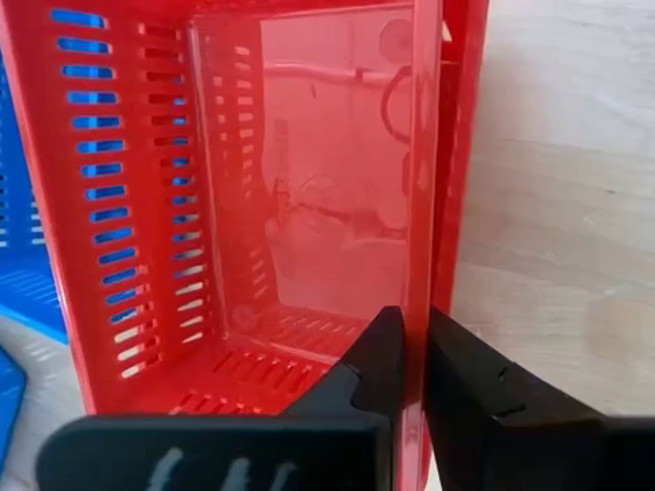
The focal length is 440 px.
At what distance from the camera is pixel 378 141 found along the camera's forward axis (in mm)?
147

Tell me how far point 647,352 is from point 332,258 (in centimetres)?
11.2

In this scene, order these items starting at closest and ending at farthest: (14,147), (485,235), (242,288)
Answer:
(485,235), (242,288), (14,147)

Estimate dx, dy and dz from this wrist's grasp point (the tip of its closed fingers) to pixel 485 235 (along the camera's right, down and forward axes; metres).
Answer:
(0.037, -0.023, 0.049)

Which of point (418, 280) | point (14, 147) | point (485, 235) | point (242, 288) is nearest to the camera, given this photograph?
point (418, 280)

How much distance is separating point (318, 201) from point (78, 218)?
7.5 centimetres

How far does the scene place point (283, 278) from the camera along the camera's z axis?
0.577 ft

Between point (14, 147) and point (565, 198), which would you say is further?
point (14, 147)

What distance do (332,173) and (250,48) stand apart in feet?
0.168

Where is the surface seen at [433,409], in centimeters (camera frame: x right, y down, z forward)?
(2.1, 3.2, 8.5)

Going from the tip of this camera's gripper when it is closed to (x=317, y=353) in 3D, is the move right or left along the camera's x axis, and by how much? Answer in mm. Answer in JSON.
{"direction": "left", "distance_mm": 24}

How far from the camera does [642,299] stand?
0.135 meters

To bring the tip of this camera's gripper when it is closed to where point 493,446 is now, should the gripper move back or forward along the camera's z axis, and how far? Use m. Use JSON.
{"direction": "back", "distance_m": 0.051}

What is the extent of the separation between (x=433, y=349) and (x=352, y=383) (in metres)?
0.024

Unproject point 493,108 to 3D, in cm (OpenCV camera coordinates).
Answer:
(5.7, -4.7, 14.9)

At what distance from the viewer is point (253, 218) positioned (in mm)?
173

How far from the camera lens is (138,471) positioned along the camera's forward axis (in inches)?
1.47

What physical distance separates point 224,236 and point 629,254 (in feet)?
0.476

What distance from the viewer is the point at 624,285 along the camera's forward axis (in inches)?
5.40

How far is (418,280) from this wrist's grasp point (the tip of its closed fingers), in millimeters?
25

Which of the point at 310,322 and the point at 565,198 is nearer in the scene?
the point at 565,198

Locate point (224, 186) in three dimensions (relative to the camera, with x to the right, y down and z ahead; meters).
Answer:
(-0.039, -0.023, 0.173)

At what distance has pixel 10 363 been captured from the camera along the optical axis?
1.036 ft

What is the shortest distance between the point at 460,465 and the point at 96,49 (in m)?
0.145

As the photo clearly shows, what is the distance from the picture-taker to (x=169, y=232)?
16.4cm

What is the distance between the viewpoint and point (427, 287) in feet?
0.276

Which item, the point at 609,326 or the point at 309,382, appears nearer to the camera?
the point at 609,326
